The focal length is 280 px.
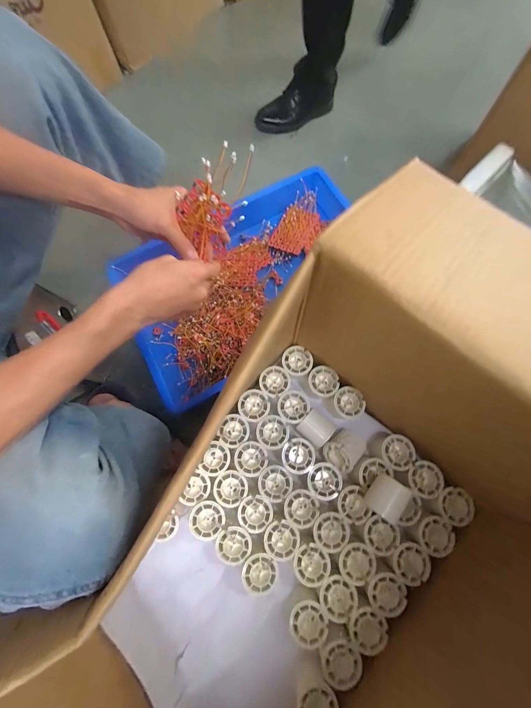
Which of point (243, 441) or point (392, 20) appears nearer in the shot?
point (243, 441)

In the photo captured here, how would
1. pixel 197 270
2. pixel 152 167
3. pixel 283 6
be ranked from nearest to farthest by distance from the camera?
pixel 197 270
pixel 152 167
pixel 283 6

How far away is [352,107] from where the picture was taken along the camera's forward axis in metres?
1.16

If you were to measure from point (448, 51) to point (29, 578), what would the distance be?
188.9 centimetres

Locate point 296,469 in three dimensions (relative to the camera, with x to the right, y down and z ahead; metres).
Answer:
(0.050, 0.189, 0.463)

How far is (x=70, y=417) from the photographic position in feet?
0.99

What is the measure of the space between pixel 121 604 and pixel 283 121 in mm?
1266

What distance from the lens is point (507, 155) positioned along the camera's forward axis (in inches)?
21.33

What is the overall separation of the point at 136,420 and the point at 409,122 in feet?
4.63

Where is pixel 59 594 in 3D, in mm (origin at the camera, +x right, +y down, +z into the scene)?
(-151, 176, 208)

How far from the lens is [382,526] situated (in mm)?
440

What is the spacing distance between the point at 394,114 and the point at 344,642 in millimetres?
1573

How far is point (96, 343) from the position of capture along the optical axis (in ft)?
0.94

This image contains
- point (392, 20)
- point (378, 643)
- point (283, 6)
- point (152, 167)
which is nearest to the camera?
point (378, 643)

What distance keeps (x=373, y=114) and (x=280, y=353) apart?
1213 millimetres

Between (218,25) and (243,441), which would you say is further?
(218,25)

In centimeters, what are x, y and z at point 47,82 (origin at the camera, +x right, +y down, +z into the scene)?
(-26.0, -32.4, 33.9)

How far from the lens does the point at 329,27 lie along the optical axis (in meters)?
0.79

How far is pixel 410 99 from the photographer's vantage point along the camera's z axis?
41.12 inches

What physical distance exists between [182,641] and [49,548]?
0.38 m

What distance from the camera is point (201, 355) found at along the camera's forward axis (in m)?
0.66

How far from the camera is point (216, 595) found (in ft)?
1.48

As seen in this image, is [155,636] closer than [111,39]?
Yes
